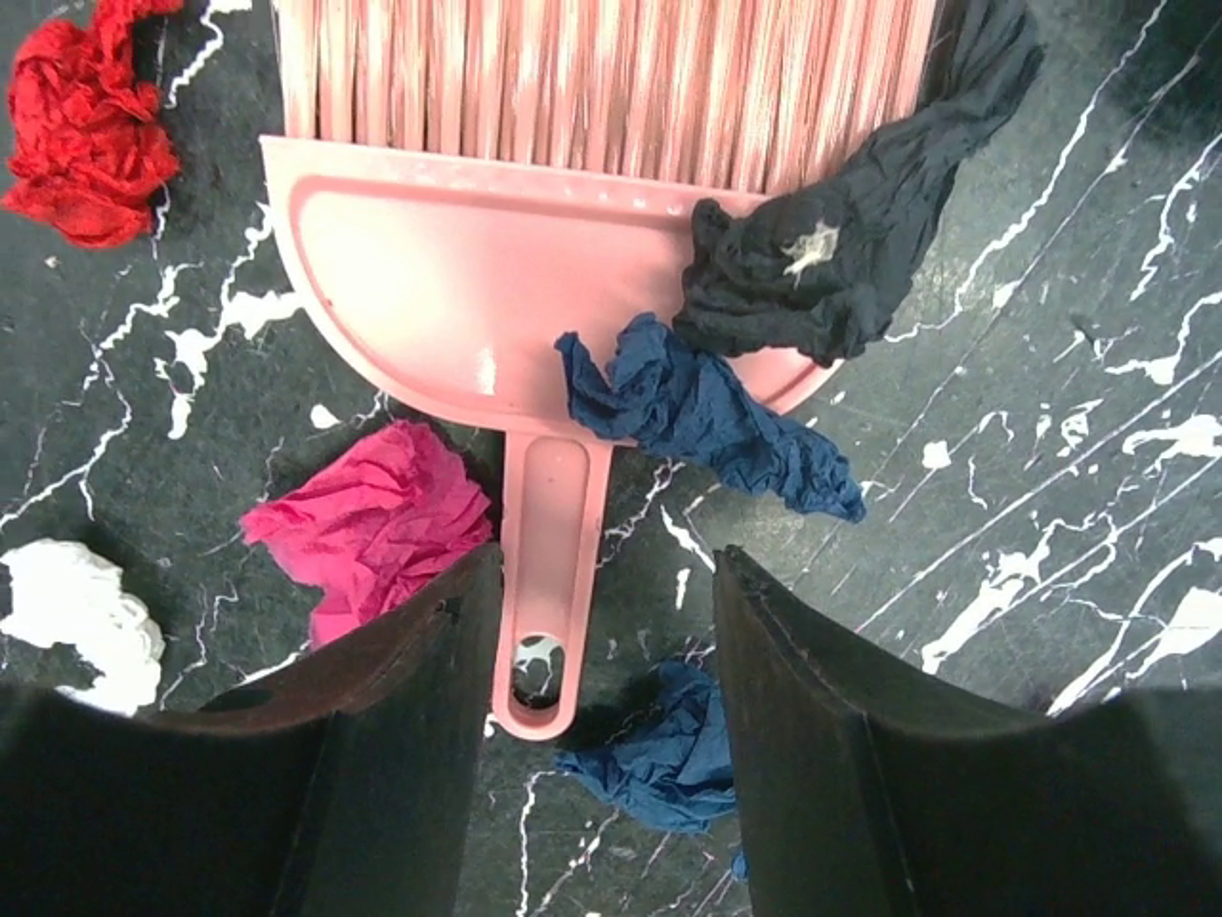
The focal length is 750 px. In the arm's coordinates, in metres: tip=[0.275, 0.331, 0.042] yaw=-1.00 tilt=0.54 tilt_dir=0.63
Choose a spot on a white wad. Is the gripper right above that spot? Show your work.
White wad: at (67, 612)
Where the gripper would land: (609, 523)
Gap right in the picture ~ -0.126 m
Gap up in the picture ~ -0.020 m
Picture right, in the arm's axes = (cos(yaw), sin(yaw)) = (cos(-1.00), sin(-1.00)) = (0.540, -0.841)
Picture up, in the arm's axes = (-sin(yaw), cos(yaw)) = (0.841, 0.540)
Move = gap right * picture right + gap up * picture up = -0.126 * (0.540, -0.841) + (-0.020) * (0.841, 0.540) = (-0.085, 0.095) m
New position = tip + move = (0.275, 0.331) + (-0.085, 0.095) = (0.190, 0.426) m
Distance to move = sqrt((-0.085)**2 + 0.095**2) = 0.127 m
Lined up (within 0.02 m)? 0.127 >= 0.02, so no
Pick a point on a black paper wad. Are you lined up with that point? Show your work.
Black paper wad: at (879, 191)
Where the gripper would land: (609, 523)
Gap right in the picture ~ 0.047 m
Gap up in the picture ~ 0.070 m
Picture right, in the arm's axes = (cos(yaw), sin(yaw)) = (cos(-1.00), sin(-1.00)) = (0.540, -0.841)
Picture up, in the arm's axes = (-sin(yaw), cos(yaw)) = (0.841, 0.540)
Move = gap right * picture right + gap up * picture up = 0.047 * (0.540, -0.841) + 0.070 * (0.841, 0.540) = (0.084, -0.002) m
New position = tip + move = (0.275, 0.331) + (0.084, -0.002) = (0.359, 0.329) m
Distance to move = sqrt(0.084**2 + (-0.002)**2) = 0.084 m
Lined up (within 0.02 m)? 0.084 >= 0.02, so no
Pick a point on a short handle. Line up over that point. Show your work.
Short handle: at (556, 516)
Where the gripper would land: (609, 523)
Gap right in the picture ~ -0.012 m
Gap up in the picture ~ 0.002 m
Picture right, in the arm's axes = (cos(yaw), sin(yaw)) = (cos(-1.00), sin(-1.00)) = (0.540, -0.841)
Picture up, in the arm's axes = (-sin(yaw), cos(yaw)) = (0.841, 0.540)
Move = gap right * picture right + gap up * picture up = -0.012 * (0.540, -0.841) + 0.002 * (0.841, 0.540) = (-0.005, 0.011) m
New position = tip + move = (0.275, 0.331) + (-0.005, 0.011) = (0.270, 0.342) m
Distance to move = sqrt((-0.005)**2 + 0.011**2) = 0.012 m
Already lined up (within 0.02 m)? 0.012 < 0.02, so yes
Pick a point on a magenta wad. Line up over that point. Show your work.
Magenta wad: at (382, 526)
Where the gripper would land: (609, 523)
Gap right in the picture ~ -0.050 m
Gap up in the picture ~ 0.001 m
Picture right, in the arm's axes = (cos(yaw), sin(yaw)) = (cos(-1.00), sin(-1.00)) = (0.540, -0.841)
Picture up, in the arm's axes = (-sin(yaw), cos(yaw)) = (0.841, 0.540)
Move = gap right * picture right + gap up * picture up = -0.050 * (0.540, -0.841) + 0.001 * (0.841, 0.540) = (-0.026, 0.043) m
New position = tip + move = (0.275, 0.331) + (-0.026, 0.043) = (0.249, 0.374) m
Distance to move = sqrt((-0.026)**2 + 0.043**2) = 0.050 m
Already lined up (within 0.02 m)? 0.050 >= 0.02, so no
